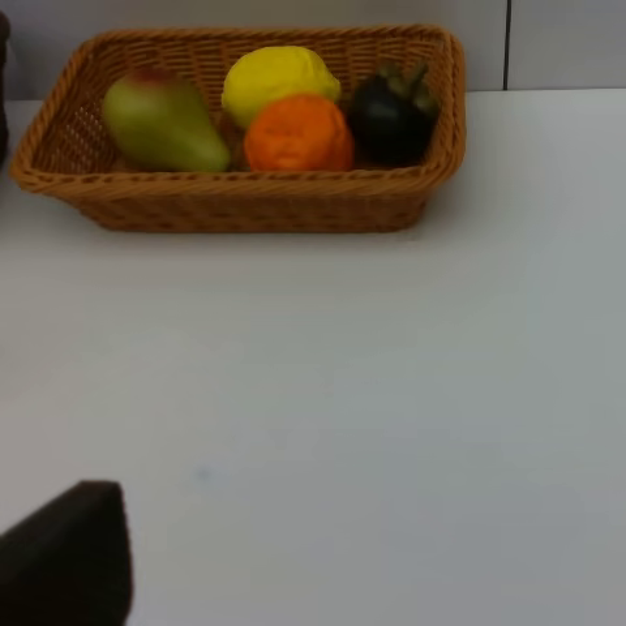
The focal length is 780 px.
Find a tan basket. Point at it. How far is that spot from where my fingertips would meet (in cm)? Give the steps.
Where the fingertips would meet: pixel (446, 520), depth ≈ 12.0 cm
Tan basket: pixel (235, 201), depth ≈ 51.9 cm
Forward = object depth − fingertip depth = 51.9 − 12.0 = 39.9 cm
Right of the fingertips ≈ -12.3 cm
Down from the fingertips ≈ -10.8 cm
Straight-line distance = √(forward² + right² + down²) = √(39.9² + (-12.3)² + (-10.8)²) = 43.1 cm
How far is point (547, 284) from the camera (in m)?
0.521
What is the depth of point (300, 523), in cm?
41.6
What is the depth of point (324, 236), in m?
0.563
